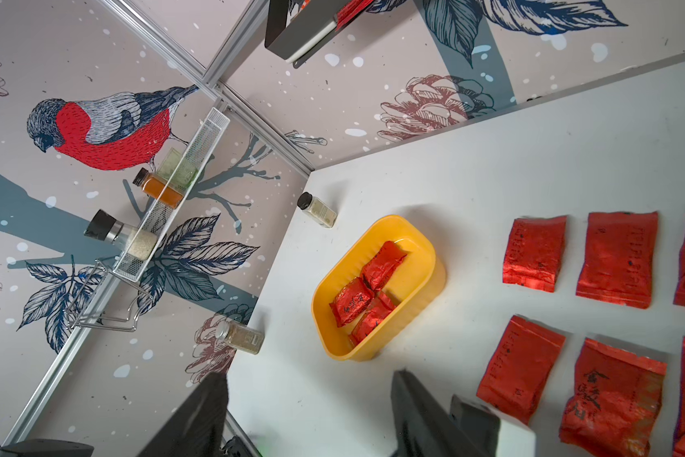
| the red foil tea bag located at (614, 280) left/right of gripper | right |
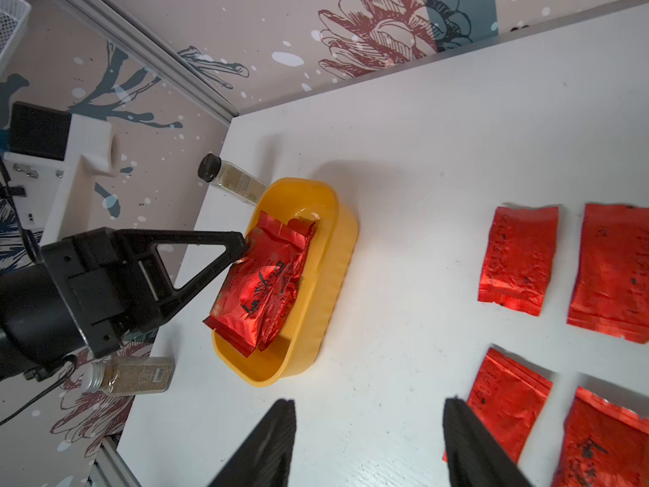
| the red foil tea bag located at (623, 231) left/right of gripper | right |
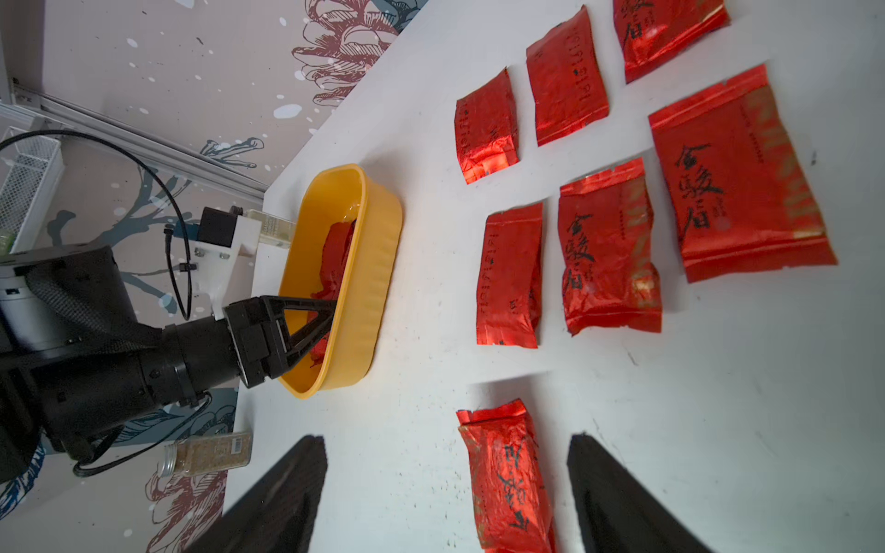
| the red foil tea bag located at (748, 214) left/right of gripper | right |
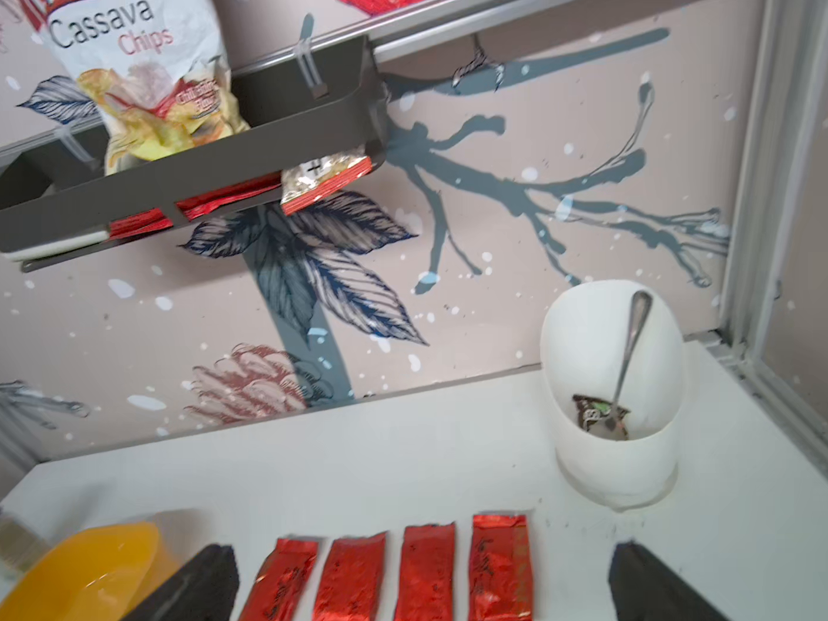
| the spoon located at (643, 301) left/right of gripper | right |
